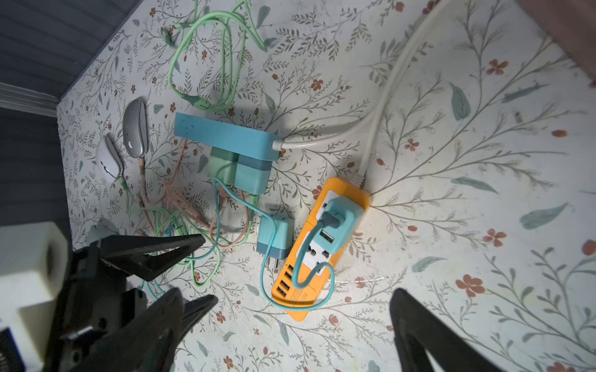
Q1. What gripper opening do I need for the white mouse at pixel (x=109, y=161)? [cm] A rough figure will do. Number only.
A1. 5

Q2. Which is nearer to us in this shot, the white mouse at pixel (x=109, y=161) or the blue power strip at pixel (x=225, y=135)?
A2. blue power strip

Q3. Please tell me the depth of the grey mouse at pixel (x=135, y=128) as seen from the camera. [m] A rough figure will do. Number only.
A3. 0.40

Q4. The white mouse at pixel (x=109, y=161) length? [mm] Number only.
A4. 101

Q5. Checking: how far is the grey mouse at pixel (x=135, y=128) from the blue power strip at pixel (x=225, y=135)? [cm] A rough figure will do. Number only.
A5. 26

